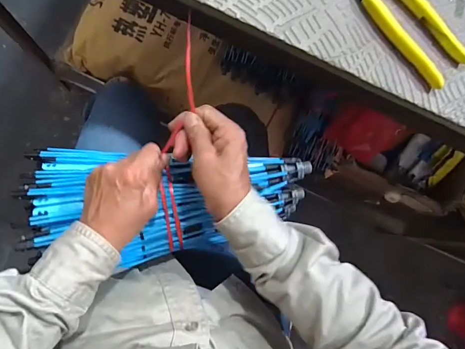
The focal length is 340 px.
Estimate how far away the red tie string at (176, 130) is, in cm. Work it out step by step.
Edges: (188, 13), (169, 247)
Physical size ≈ 24.5 cm
Apparent size = sqrt((188 - 169)^2 + (247 - 13)^2) = 235 px
Distance = focal length * physical size / apparent size = 340 * 24.5 / 235 = 35.4 cm
